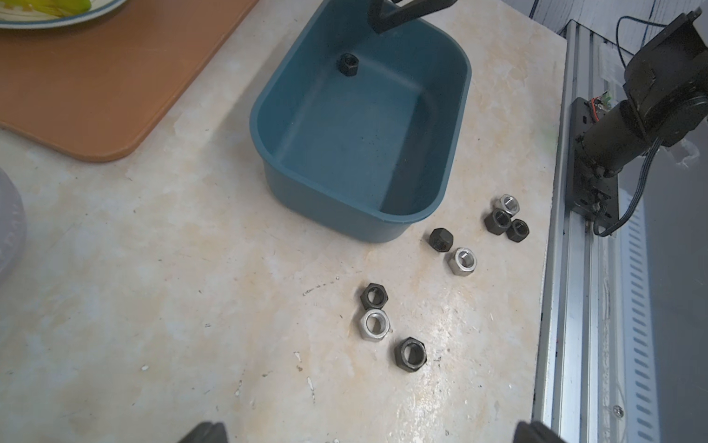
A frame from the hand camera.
Query: What is the depth value of the point at (657, 298)?
A) 19.7 cm
B) 34.8 cm
C) 108.4 cm
D) 61.4 cm
Result: B
Query: Work out whether the point at (475, 312) or the point at (548, 256) is the more distant one.
A) the point at (475, 312)
B) the point at (548, 256)
Result: B
Query: The point at (438, 241) is how far from the camera?
A) 30.0 cm
B) 58.1 cm
Result: A
